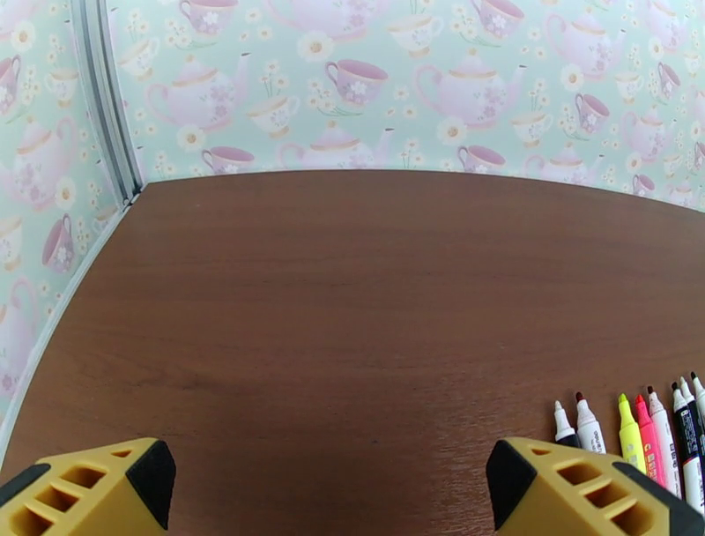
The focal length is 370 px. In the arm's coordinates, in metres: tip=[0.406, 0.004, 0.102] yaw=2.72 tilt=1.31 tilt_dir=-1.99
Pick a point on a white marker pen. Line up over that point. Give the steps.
White marker pen: at (589, 427)
Going straight down, the gripper lands at: (344, 519)
Gap right in the image: about 0.143 m
Gap up in the image: about 0.027 m
Image right, in the arm's axes = (cos(yaw), sin(yaw)) = (cos(2.72), sin(2.72)) = (-0.912, 0.409)
Image up, in the arm's axes = (-sin(yaw), cos(yaw)) = (-0.409, -0.912)
Move = gap right * image right + gap up * image up = 0.143 * (-0.912, 0.409) + 0.027 * (-0.409, -0.912) = (-0.141, 0.034) m
Goal = tip + move = (0.406, 0.004) + (-0.141, 0.034) = (0.265, 0.038) m
Distance to move = sqrt((-0.141)^2 + 0.034^2) = 0.145 m
Already lined up (within 0.02 m)? 0.145 >= 0.02, so no
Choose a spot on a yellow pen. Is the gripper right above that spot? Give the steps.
Yellow pen: at (627, 427)
Going straight down, the gripper lands at: (344, 519)
Gap right in the image: about 0.180 m
Gap up in the image: about 0.021 m
Image right, in the arm's axes = (cos(yaw), sin(yaw)) = (cos(2.72), sin(2.72)) = (-0.912, 0.409)
Image up, in the arm's axes = (-sin(yaw), cos(yaw)) = (-0.409, -0.912)
Move = gap right * image right + gap up * image up = 0.180 * (-0.912, 0.409) + 0.021 * (-0.409, -0.912) = (-0.173, 0.054) m
Goal = tip + move = (0.406, 0.004) + (-0.173, 0.054) = (0.233, 0.058) m
Distance to move = sqrt((-0.173)^2 + 0.054^2) = 0.181 m
Lined up (within 0.02 m)? 0.181 >= 0.02, so no
